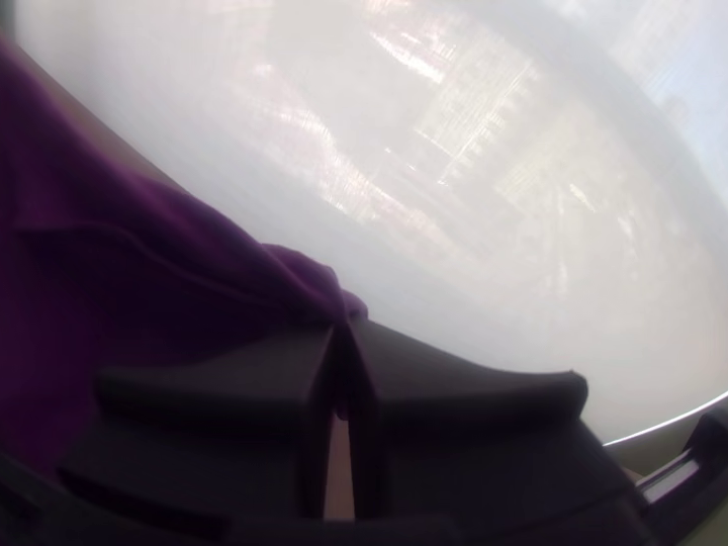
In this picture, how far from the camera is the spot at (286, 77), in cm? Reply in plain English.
Depth: 31.1 centimetres.
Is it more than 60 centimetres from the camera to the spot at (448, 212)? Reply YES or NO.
NO.
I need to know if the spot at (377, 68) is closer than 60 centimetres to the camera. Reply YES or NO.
YES.
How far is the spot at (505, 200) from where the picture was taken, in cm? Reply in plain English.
I'd estimate 33.3 centimetres.
